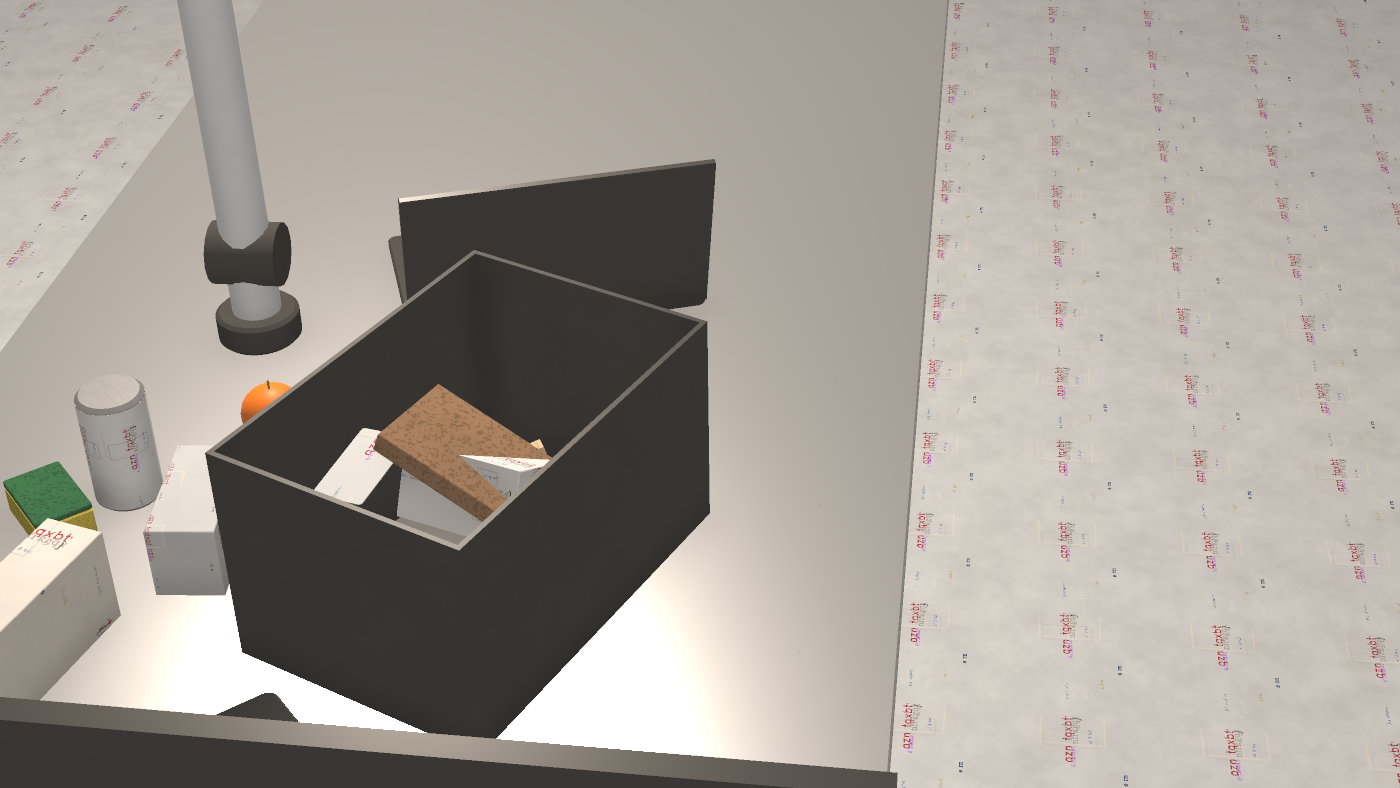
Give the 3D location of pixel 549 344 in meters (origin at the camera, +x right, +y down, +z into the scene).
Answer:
(-0.145, -0.048, 1.965)

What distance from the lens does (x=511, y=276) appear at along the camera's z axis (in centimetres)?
194.6

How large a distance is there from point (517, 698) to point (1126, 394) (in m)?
1.865

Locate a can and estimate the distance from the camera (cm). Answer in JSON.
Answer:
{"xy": [119, 442], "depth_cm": 194.0}

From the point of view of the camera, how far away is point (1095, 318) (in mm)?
3565

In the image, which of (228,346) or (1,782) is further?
(228,346)

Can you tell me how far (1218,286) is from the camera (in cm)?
364.7

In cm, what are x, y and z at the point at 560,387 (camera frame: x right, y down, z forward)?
(-13.6, -0.6, 198.8)

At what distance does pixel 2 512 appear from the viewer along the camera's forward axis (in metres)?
1.991

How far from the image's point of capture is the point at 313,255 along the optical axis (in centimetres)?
239.0

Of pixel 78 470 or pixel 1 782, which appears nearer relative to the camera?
pixel 1 782

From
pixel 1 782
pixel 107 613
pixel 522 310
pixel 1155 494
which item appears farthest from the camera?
pixel 1155 494

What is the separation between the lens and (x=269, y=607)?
175.9cm

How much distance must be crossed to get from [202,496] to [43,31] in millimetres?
3058

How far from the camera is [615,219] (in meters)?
2.156

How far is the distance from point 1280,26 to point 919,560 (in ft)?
6.894

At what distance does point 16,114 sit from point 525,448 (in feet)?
9.355

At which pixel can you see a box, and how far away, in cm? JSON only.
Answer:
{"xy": [441, 445], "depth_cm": 177.3}

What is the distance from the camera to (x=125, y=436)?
193.9cm
